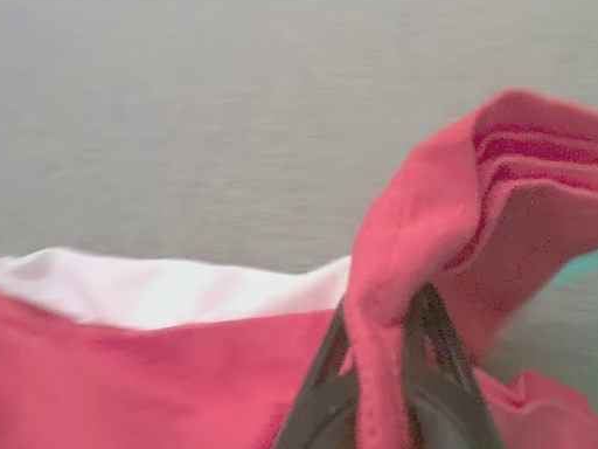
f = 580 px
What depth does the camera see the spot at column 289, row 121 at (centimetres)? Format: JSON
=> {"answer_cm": 27.2}
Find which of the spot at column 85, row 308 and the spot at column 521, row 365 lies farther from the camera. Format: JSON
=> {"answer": "spot at column 85, row 308"}
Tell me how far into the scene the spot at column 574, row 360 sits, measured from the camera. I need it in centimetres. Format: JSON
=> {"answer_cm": 17.4}
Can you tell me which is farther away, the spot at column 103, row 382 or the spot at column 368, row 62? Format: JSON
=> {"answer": "spot at column 368, row 62"}
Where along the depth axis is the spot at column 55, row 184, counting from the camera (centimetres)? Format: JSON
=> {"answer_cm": 29.9}
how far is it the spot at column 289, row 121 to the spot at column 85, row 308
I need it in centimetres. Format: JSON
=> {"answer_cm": 11.8}
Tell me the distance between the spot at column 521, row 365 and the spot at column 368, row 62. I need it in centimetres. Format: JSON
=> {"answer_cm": 16.4}
